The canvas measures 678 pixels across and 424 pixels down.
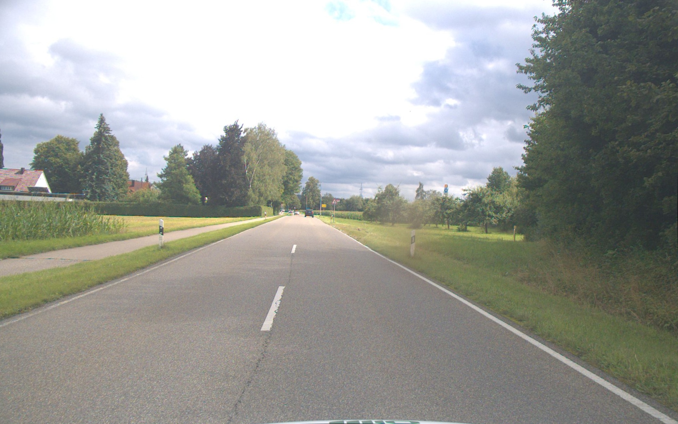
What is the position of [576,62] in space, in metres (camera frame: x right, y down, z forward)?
(5.00, -3.00, 12.28)

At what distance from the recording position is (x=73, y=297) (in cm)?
959

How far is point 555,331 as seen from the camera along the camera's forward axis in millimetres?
7116

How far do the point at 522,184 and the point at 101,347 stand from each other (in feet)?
123

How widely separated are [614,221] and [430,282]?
19.3 feet

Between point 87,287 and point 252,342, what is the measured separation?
17.3 feet

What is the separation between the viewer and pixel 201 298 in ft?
31.6

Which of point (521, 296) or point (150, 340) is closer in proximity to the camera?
point (150, 340)

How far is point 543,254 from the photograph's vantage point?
21.3 meters

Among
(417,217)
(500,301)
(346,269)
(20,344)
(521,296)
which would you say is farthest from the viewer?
(417,217)

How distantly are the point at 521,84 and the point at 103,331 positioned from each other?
1470cm

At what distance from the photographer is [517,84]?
17894mm

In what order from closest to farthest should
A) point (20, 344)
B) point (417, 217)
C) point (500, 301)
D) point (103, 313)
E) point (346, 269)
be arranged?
point (20, 344) → point (103, 313) → point (500, 301) → point (346, 269) → point (417, 217)

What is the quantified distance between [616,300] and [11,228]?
20.3 m

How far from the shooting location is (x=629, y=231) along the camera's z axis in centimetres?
1751

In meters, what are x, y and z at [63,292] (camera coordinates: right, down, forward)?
(-4.74, 1.35, 9.60)

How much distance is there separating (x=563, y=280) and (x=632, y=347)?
6053mm

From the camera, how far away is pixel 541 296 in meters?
11.0

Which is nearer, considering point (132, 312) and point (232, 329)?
point (232, 329)

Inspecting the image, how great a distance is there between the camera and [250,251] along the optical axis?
62.0 feet

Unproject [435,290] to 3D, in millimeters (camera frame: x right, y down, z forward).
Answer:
(1732, 1491, 10894)

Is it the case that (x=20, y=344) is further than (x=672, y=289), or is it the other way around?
(x=672, y=289)

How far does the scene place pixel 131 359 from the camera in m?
5.82
